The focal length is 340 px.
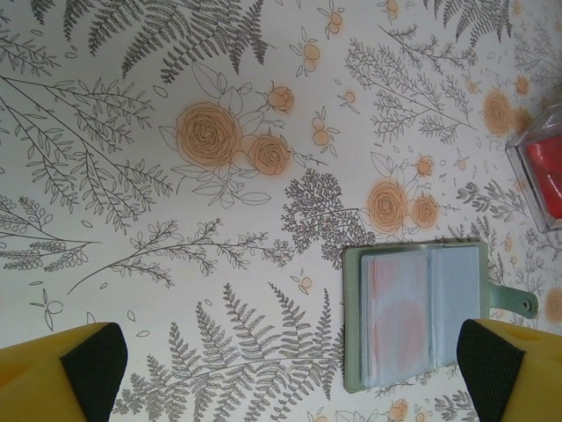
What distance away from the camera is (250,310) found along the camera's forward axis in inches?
8.55

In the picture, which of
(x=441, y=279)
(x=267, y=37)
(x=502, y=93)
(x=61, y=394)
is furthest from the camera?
(x=502, y=93)

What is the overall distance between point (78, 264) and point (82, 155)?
57 mm

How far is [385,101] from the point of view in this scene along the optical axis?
0.271 metres

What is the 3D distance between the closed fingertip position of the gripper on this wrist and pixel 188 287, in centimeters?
12.2

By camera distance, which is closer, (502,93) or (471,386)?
(471,386)

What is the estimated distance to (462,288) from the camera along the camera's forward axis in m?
0.288

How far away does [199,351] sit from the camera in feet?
0.664

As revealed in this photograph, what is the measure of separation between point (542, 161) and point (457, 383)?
0.231m

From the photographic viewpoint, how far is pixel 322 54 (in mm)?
247

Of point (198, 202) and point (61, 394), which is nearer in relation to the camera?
point (61, 394)

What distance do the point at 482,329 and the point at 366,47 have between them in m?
0.241

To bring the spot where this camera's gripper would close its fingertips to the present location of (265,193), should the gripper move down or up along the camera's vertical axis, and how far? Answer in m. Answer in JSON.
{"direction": "up", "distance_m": 0.046}

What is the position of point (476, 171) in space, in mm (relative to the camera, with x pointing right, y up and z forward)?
(181, 37, 319)

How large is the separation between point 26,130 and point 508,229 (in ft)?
1.298

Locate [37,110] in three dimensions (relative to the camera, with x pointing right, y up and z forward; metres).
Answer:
(-0.124, 0.051, 0.170)

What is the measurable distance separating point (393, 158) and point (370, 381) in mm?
169

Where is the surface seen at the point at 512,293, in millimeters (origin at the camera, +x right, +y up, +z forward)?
(202, -72, 300)

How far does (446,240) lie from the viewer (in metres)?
0.299

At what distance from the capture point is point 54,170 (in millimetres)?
173

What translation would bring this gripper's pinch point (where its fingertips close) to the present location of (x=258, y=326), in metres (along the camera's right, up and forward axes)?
(-0.018, -0.039, 0.126)

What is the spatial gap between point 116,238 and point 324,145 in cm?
14.8

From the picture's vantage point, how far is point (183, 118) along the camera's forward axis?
0.202 m

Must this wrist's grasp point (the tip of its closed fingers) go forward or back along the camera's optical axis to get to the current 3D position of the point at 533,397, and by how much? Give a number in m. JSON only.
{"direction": "back", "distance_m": 0.028}

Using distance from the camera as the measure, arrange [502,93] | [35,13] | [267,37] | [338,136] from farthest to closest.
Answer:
[502,93] → [338,136] → [267,37] → [35,13]

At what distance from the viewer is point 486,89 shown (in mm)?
330

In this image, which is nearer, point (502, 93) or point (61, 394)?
point (61, 394)
